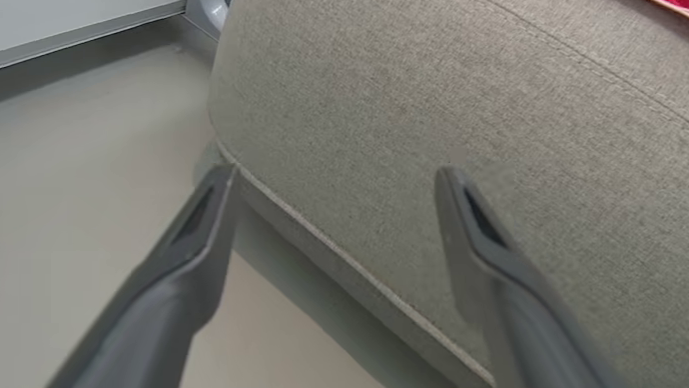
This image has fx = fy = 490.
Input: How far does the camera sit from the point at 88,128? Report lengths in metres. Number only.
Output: 0.516
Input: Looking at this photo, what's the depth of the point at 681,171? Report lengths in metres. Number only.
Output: 0.244
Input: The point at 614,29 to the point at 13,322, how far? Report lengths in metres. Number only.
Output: 0.462
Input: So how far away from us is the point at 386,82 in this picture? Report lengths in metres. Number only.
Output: 0.292
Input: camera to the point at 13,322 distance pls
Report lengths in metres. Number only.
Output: 0.374
